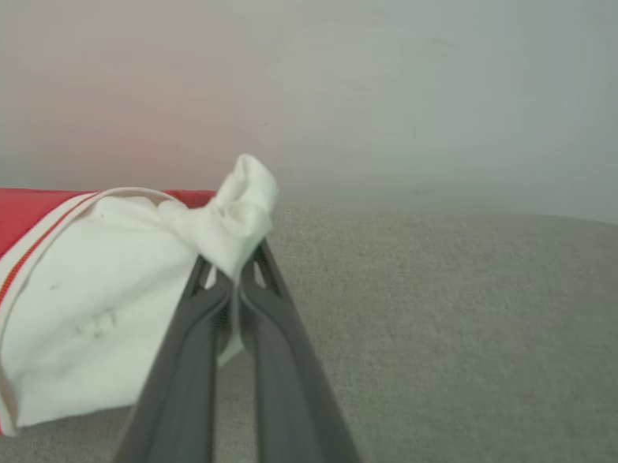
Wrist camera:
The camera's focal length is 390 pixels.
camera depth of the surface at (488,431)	8.2 inches
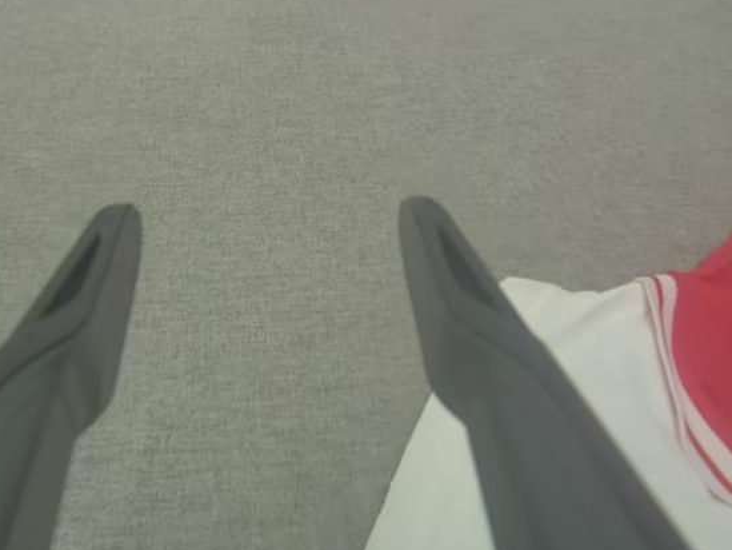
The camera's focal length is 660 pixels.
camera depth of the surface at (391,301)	9.7 inches
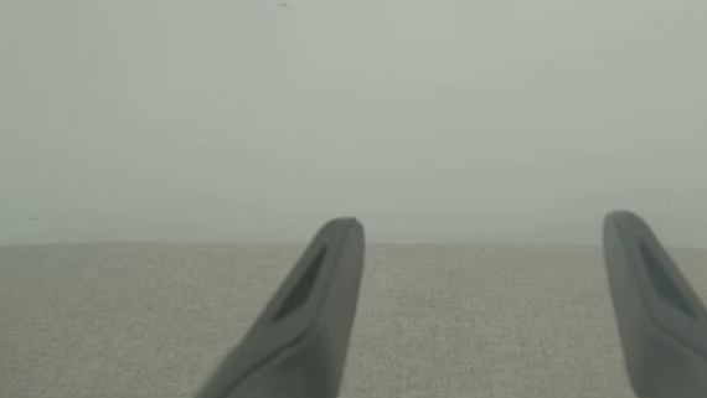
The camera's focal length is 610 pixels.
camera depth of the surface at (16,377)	14.3 inches
